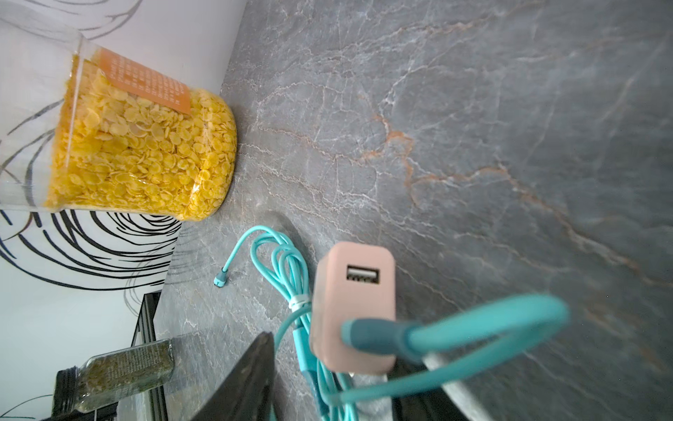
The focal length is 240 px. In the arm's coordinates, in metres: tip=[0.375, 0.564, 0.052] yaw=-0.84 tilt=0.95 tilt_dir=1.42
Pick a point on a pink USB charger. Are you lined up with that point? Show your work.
Pink USB charger: at (353, 291)
Where the gripper would land if lowered vertically: (376, 327)
Gap right in the picture ≈ 0.017 m (as if seen from straight overhead; perspective puts the point's pixel left of the landing spot)
Gap up in the picture ≈ 0.021 m
Picture right, in the arm's axes = (cos(yaw), sin(yaw)) = (cos(-0.84), sin(-0.84)) = (0.667, -0.745)
Picture up, in the arm's axes = (-sin(yaw), cos(yaw)) = (0.745, 0.667)
Move = gap right × picture right + gap up × picture up = 0.017 × (0.667, -0.745) + 0.021 × (0.745, 0.667) = (0.027, 0.001) m
Target = tip + move = (0.375, 0.564) + (0.027, 0.001) = (0.402, 0.565) m
Length of the move = √(0.027² + 0.001²) = 0.027 m
Lined up (within 0.02 m)? 0.027 ≥ 0.02, so no
